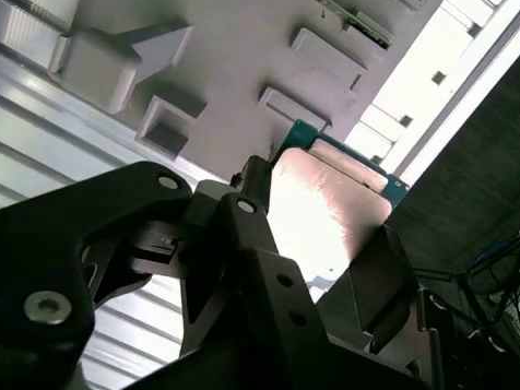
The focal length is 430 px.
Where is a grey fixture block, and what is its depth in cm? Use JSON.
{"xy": [309, 47], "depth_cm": 30.4}
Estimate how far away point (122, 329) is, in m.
0.46
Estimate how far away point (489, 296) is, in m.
1.38
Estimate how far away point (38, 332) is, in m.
0.06
